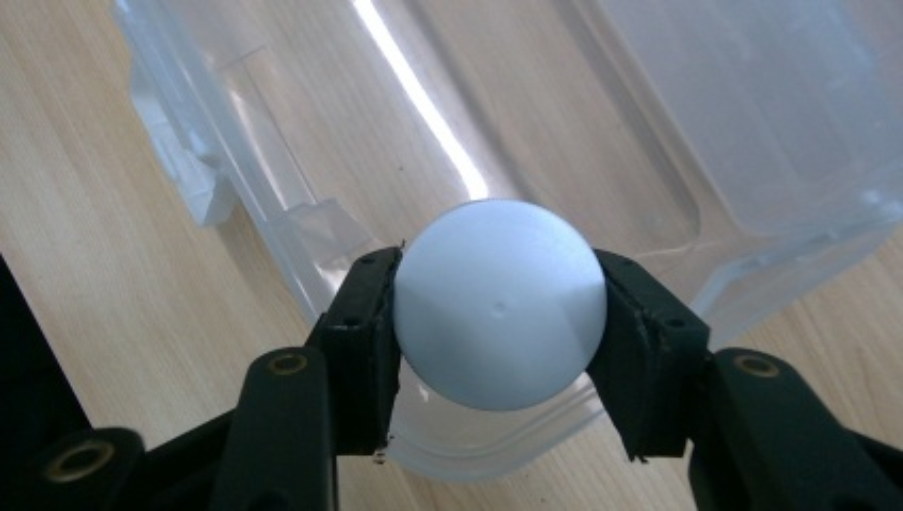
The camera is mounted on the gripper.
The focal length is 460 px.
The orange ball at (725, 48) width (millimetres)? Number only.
Not found.
Is there a single smooth white round ball in this image? Return a boolean.
True
